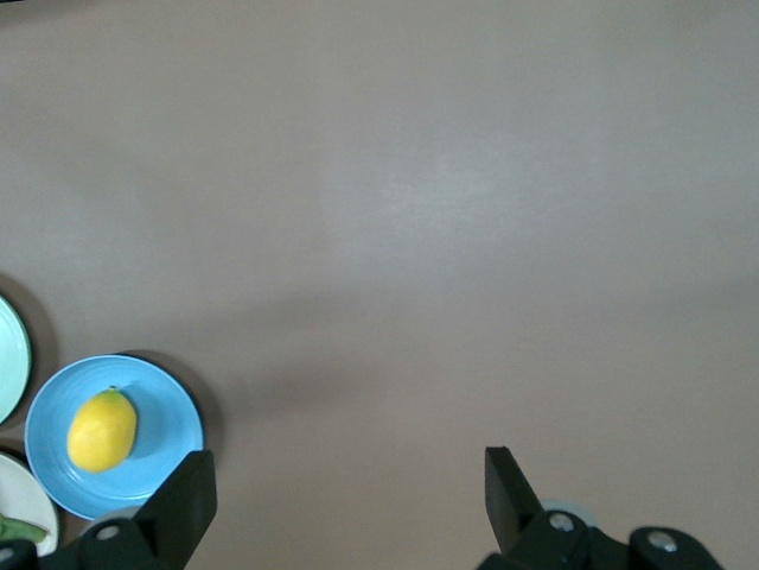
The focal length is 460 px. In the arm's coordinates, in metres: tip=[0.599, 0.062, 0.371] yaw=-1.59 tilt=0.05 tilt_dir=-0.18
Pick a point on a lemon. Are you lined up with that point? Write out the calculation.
Lemon: pixel (103, 426)
Spot straight below the gripper: (367, 315)
Error right in the picture ≈ -0.281 m
Error up in the picture ≈ -0.107 m
Picture right, in the arm's axes = (cos(yaw), sin(yaw)) = (cos(-1.59), sin(-1.59)) = (-0.019, -1.000)
Picture up, in the arm's axes = (-sin(yaw), cos(yaw)) = (1.000, -0.019)
Move = error right · picture right + error up · picture up = -0.281 · (-0.019, -1.000) + (-0.107) · (1.000, -0.019) = (-0.102, 0.283) m
Target = tip + move = (0.599, 0.062) + (-0.102, 0.283) = (0.497, 0.345) m
Length of the move = √((-0.102)² + 0.283²) = 0.301 m
Lined up (within 0.02 m)? 0.301 ≥ 0.02, so no
